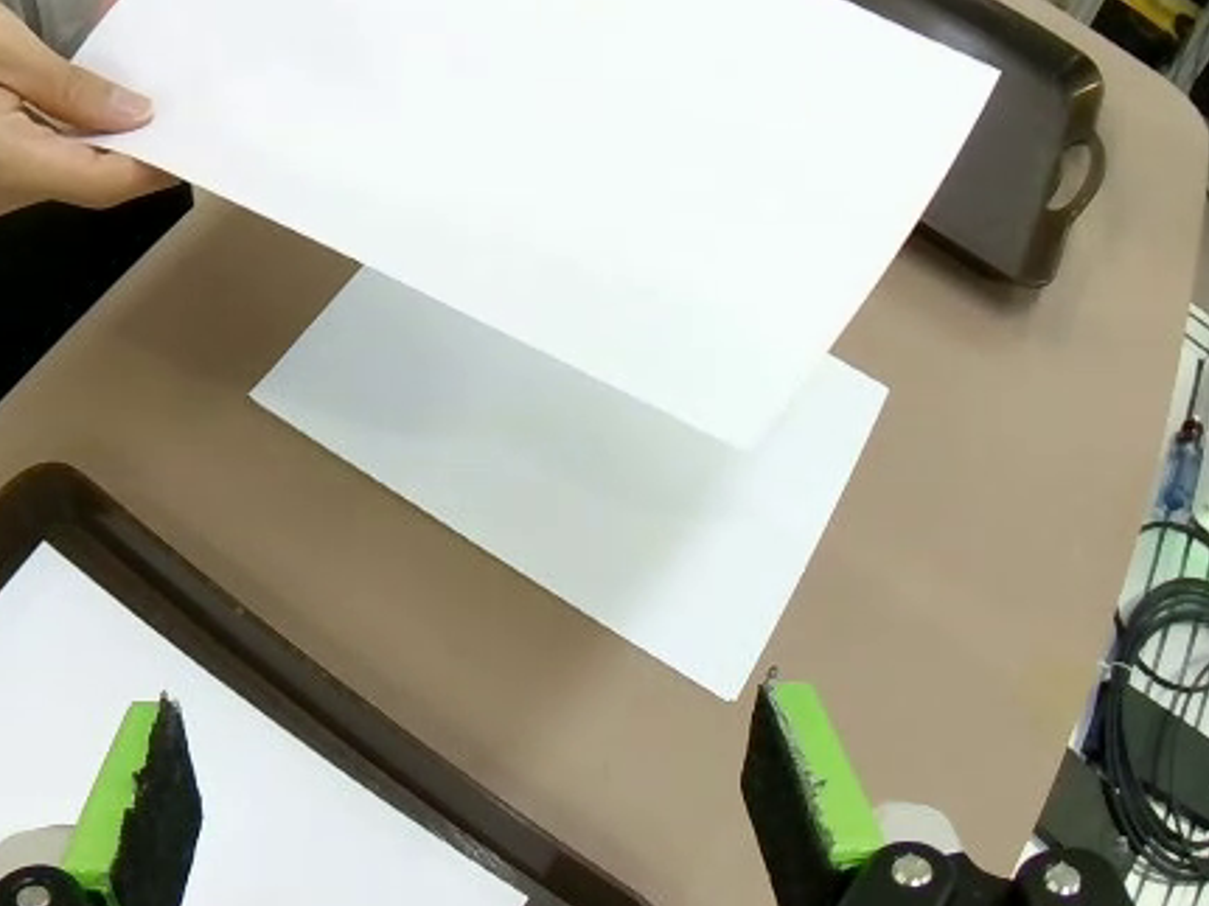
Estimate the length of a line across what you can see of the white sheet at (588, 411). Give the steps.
Physical size: about 30.0 cm
Endpoints: (360, 272), (813, 549)
Size in the image = sqrt((813 - 360)^2 + (549 - 272)^2) = 531 px
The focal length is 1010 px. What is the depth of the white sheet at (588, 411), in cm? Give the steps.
Depth = focal length * physical size / size in the image = 1010 * 30.0 / 531 = 57.1 cm
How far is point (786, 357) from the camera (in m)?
0.330
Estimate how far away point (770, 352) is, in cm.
33.1
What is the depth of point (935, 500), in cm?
53.7
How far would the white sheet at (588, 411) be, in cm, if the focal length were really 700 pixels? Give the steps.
Depth = focal length * physical size / size in the image = 700 * 30.0 / 531 = 39.5 cm
